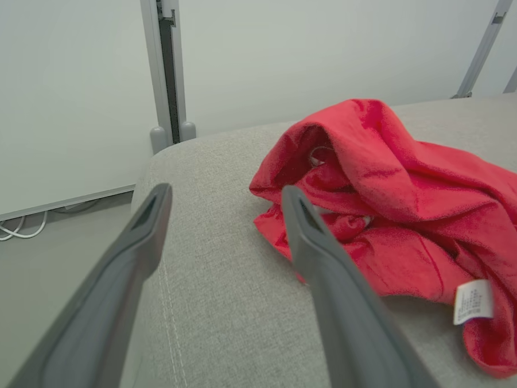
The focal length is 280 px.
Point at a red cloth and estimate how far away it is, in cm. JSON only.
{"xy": [462, 228], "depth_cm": 17.4}
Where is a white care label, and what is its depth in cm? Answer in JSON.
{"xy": [470, 306], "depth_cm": 16.3}
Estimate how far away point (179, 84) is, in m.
0.677
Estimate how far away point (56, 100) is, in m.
0.593
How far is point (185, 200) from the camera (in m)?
0.325
